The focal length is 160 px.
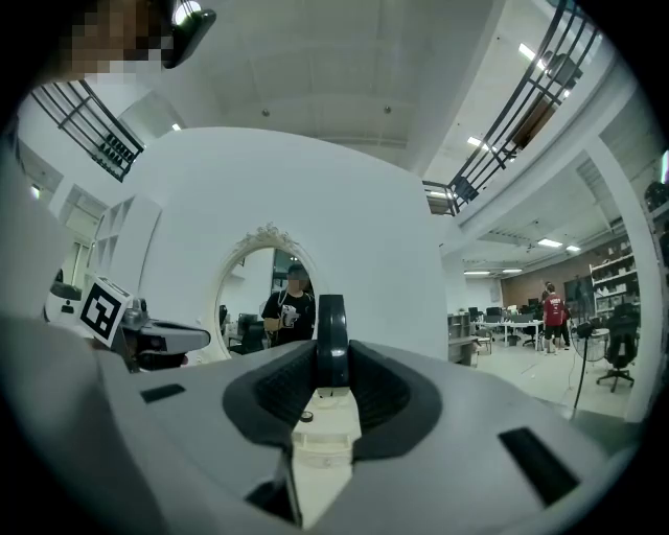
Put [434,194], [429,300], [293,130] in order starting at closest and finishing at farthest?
[429,300] < [434,194] < [293,130]

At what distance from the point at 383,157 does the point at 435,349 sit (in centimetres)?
534.1

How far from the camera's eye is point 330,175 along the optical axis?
808 millimetres

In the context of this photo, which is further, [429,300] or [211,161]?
[211,161]

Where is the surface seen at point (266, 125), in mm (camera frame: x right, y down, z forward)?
(-1835, -3799, 3266)

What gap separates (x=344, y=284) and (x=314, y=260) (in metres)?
0.159

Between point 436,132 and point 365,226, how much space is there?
4.242 meters

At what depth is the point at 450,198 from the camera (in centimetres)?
271.5

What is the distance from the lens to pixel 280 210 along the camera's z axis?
0.721 meters

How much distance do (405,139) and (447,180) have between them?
6.084 ft

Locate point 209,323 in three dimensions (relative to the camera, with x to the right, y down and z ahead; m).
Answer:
(-0.541, 0.254, 0.563)

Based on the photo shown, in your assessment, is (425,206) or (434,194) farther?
(434,194)

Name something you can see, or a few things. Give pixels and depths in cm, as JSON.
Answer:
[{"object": "thin dark disc", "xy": [330, 340], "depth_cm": 10.3}]

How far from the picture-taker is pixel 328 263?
66.0 cm

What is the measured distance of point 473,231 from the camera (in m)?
2.179

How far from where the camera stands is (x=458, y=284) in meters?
3.559

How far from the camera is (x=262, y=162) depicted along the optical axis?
2.751ft

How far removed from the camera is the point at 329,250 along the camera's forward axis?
26.64 inches
